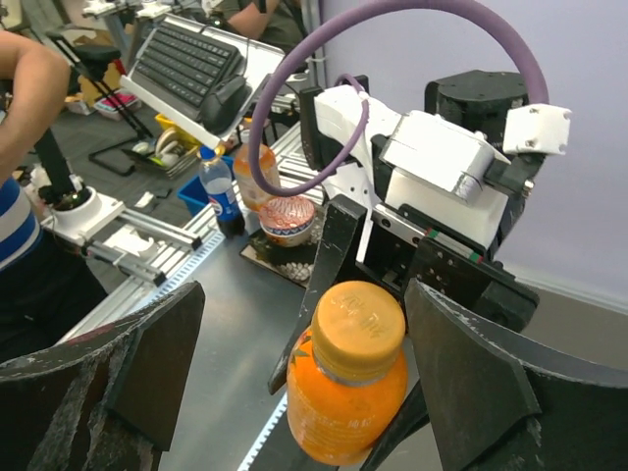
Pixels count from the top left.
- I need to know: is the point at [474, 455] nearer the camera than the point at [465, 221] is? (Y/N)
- Y
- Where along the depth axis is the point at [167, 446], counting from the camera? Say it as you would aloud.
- Eleven centimetres
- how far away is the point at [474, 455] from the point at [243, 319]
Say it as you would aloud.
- Sixty-nine centimetres
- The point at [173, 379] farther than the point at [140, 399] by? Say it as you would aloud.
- Two centimetres
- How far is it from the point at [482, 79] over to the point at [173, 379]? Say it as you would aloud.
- Twenty-four centimetres
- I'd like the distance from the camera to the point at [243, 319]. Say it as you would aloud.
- Seventy-five centimetres
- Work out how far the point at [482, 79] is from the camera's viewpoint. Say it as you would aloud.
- Twenty-four centimetres
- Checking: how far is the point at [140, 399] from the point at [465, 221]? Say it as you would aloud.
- Sixteen centimetres
